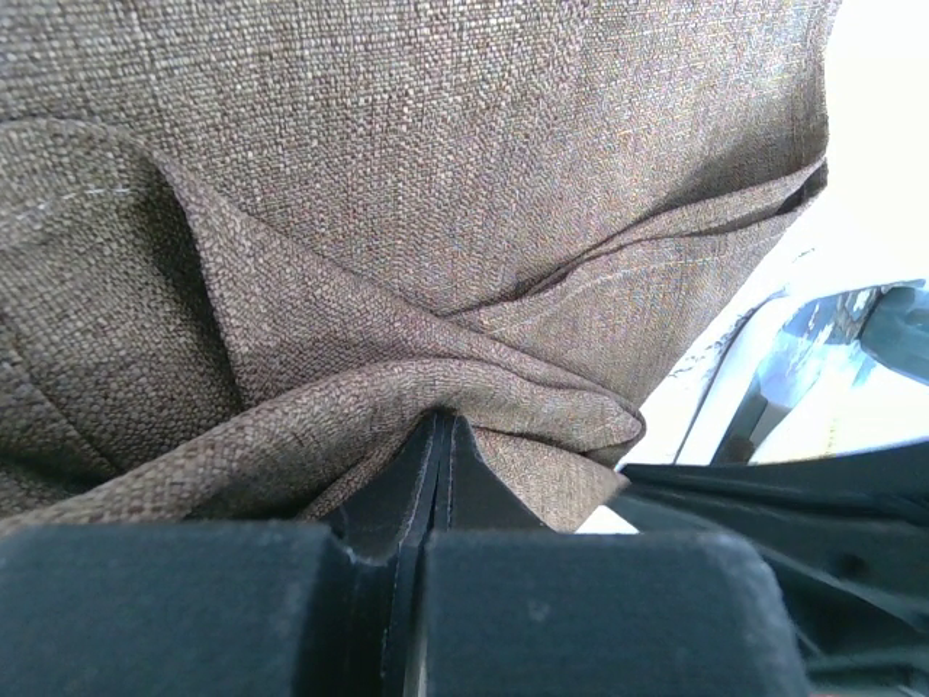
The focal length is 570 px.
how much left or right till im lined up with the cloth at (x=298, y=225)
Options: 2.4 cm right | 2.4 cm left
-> 2.4 cm left
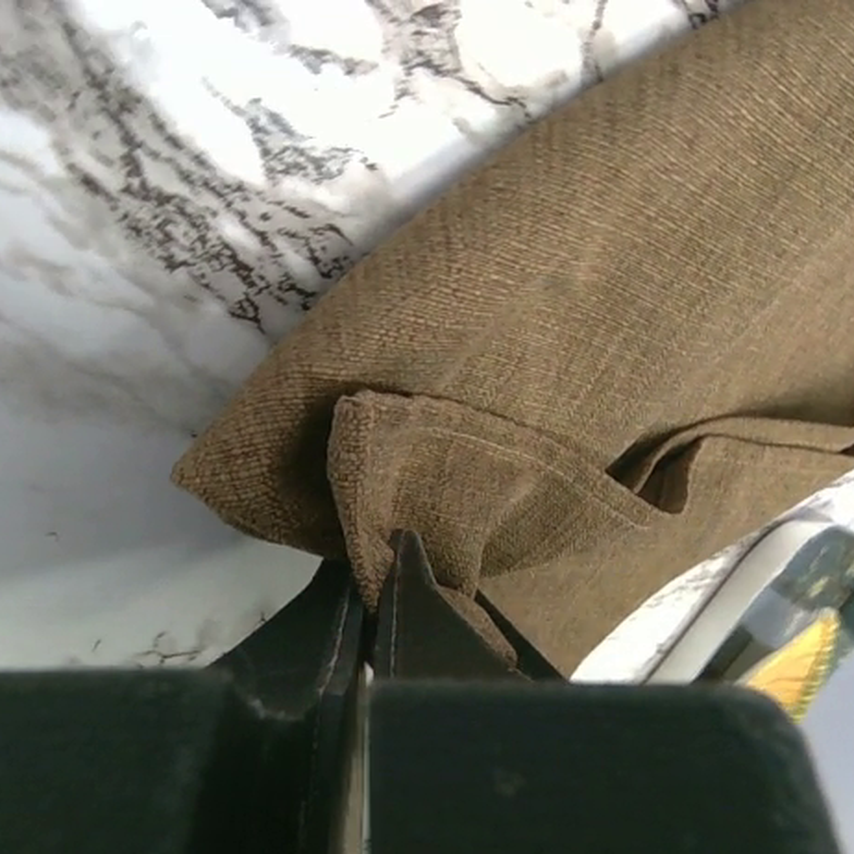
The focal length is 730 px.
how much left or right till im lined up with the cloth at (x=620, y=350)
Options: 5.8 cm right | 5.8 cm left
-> 5.8 cm right
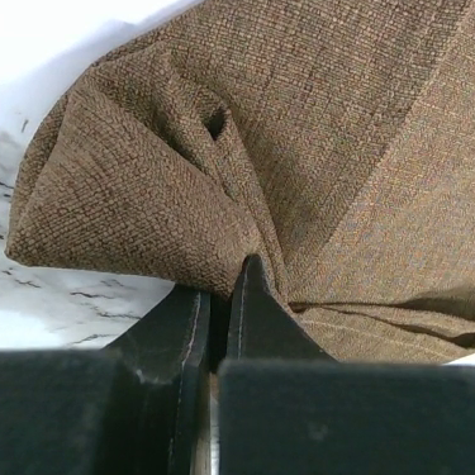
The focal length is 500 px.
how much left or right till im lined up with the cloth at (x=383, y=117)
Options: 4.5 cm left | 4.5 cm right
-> 4.5 cm right
